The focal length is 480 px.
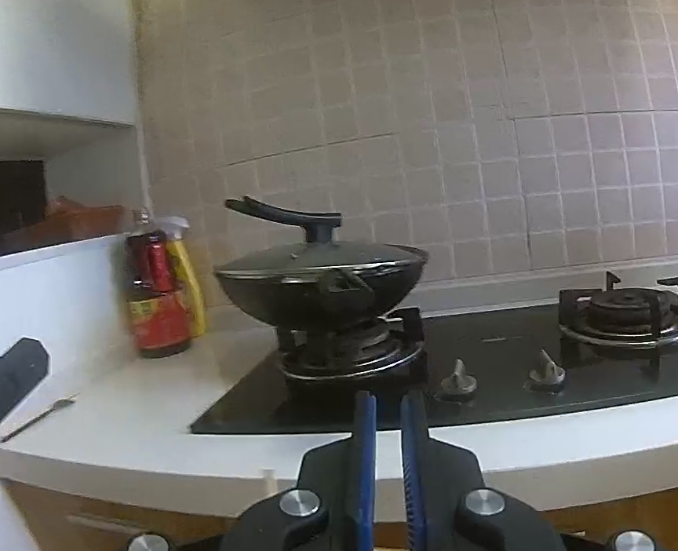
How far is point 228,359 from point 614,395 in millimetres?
617

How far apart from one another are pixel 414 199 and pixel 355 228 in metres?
0.13

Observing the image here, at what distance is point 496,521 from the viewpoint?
0.230 ft

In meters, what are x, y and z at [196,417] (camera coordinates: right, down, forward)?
(-0.183, 0.178, 0.578)

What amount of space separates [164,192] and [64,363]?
46.4cm

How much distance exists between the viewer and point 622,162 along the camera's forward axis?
81.6cm

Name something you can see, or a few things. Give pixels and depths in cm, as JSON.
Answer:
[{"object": "tiled wall", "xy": [548, 97], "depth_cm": 83.2}, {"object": "black hob", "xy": [501, 380], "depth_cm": 52.9}]

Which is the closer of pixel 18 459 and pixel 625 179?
pixel 18 459

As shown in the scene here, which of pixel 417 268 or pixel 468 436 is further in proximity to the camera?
pixel 417 268

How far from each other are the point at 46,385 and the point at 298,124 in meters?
0.69

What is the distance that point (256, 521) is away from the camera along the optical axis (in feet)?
0.25

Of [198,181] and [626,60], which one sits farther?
[198,181]

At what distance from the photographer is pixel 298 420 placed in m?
0.53

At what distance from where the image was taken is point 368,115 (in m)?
0.92

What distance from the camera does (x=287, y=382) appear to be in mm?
648

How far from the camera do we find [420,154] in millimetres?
911

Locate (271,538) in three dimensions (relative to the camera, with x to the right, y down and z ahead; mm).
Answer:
(-12, 43, 71)

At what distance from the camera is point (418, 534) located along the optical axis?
0.07m
